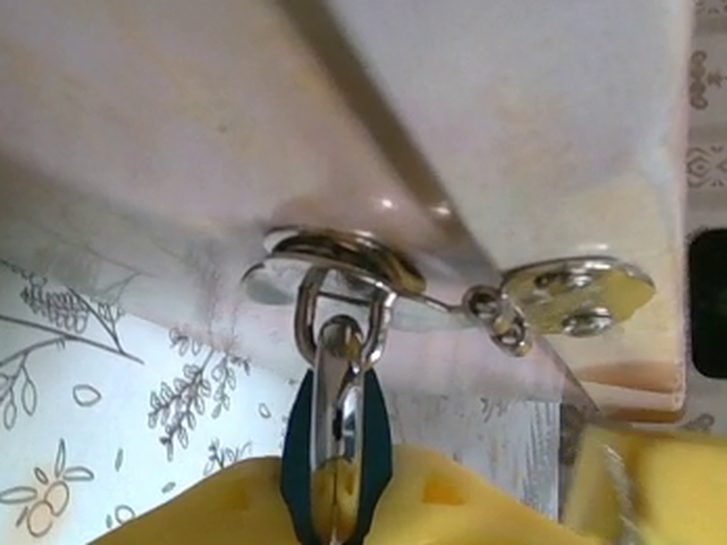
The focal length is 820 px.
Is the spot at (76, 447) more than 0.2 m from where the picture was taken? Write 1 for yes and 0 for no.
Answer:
0
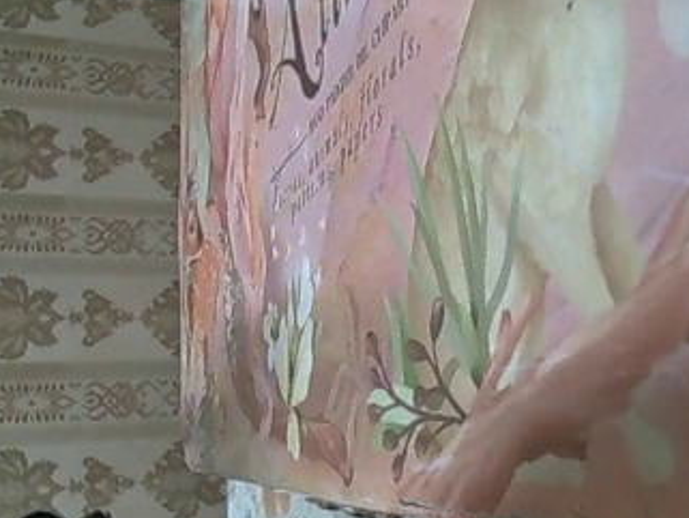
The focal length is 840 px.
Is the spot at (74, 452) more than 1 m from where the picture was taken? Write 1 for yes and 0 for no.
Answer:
0
